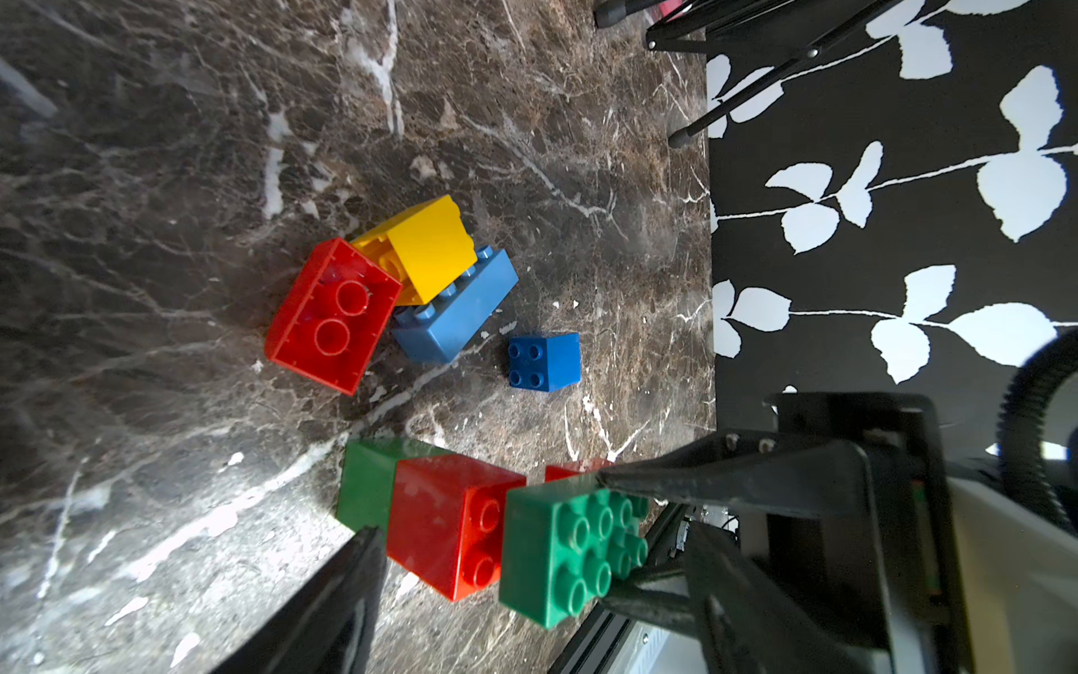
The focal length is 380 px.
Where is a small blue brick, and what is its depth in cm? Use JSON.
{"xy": [546, 359], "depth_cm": 23.2}
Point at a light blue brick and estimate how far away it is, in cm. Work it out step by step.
Pixel: (462, 308)
Edges: (404, 354), (513, 267)
Apparent size = √((513 - 404)² + (354 - 267)²) = 139 px
True size ≈ 6.9 cm
Distance from the camera = focal length × true size / apparent size = 380 × 6.9 / 139 = 18.9 cm
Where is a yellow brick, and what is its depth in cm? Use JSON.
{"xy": [429, 246], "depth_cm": 16.4}
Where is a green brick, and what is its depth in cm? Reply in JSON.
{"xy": [365, 483], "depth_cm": 15.2}
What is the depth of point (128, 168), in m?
0.115
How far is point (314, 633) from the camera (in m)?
0.066
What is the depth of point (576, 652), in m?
0.312
